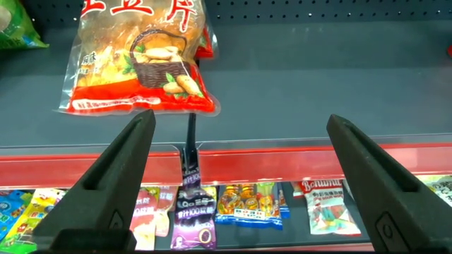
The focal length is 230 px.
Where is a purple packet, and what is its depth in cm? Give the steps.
Pixel: (193, 232)
Edges: (174, 219), (212, 219)
Apparent span = 212 - 174 = 38 px
Physical span ≈ 10.2 cm
Depth = focal length × physical span / apparent span = 230 × 10.2 / 38 = 61.7 cm
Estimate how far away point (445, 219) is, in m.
0.07
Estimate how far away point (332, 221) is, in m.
0.57
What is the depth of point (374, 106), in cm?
28.5
